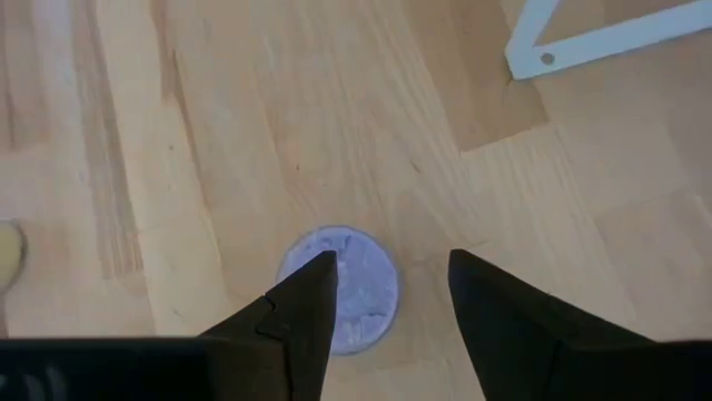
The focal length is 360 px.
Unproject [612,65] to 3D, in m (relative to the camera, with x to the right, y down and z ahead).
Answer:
(0.132, -0.071, 0.184)

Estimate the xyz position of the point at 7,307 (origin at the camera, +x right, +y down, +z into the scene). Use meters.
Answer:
(-0.217, 0.066, 0.222)

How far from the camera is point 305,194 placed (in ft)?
0.66

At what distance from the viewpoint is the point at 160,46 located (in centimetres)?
22.8

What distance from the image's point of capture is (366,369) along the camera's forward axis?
0.18m

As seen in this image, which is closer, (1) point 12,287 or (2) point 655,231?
(2) point 655,231

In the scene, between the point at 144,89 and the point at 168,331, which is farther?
the point at 144,89

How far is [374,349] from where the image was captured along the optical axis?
184mm

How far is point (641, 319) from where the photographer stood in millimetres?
167

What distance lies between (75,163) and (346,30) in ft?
0.62

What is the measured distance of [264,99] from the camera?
21.2 centimetres

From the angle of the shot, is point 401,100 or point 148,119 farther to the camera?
point 148,119

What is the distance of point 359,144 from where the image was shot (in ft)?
0.66

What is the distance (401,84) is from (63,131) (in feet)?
0.72

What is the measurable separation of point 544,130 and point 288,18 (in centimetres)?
16.0

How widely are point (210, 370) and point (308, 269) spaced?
0.179 ft

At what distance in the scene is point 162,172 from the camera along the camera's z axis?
21.7 centimetres
